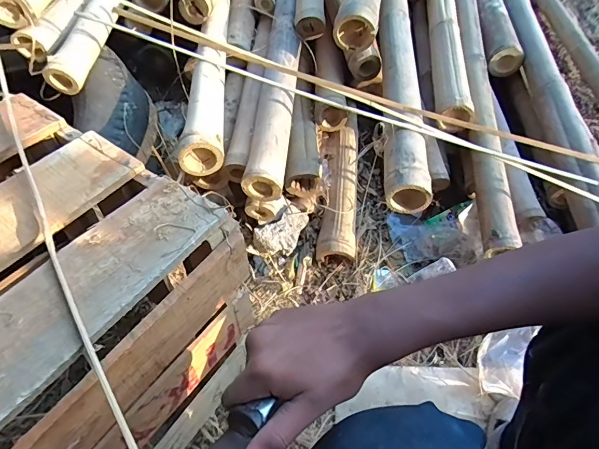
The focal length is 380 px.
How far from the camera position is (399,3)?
3.044 feet

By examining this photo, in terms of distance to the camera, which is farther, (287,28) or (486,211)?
(287,28)

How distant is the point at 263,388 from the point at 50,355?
162 mm

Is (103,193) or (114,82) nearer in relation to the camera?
(103,193)

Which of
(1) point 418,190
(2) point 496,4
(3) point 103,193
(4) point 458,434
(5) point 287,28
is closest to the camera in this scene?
(4) point 458,434

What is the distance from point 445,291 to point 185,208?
0.812ft

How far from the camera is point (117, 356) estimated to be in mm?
310

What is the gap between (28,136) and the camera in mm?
435

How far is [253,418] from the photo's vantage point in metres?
0.250

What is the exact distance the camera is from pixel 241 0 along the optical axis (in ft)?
3.009

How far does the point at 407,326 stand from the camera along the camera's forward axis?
276 mm

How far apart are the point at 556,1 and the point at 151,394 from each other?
68.34 inches

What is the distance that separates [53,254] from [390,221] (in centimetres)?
67.2

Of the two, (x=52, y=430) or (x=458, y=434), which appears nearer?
(x=458, y=434)

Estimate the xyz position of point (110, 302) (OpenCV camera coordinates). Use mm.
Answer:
(-151, 63, 313)

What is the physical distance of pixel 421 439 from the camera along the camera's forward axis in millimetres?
220

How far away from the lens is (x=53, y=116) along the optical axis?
1.486 feet

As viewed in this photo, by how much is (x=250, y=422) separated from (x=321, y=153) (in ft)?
2.364

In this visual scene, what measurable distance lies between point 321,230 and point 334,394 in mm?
557

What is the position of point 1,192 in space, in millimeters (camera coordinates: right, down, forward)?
(-287, -31, 383)

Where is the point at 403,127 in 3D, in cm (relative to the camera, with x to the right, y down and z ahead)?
(18.8, -17.4, 67.8)

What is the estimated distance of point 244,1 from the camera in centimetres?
91.7

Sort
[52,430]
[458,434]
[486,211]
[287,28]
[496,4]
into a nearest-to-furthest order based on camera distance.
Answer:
[458,434] < [52,430] < [486,211] < [287,28] < [496,4]
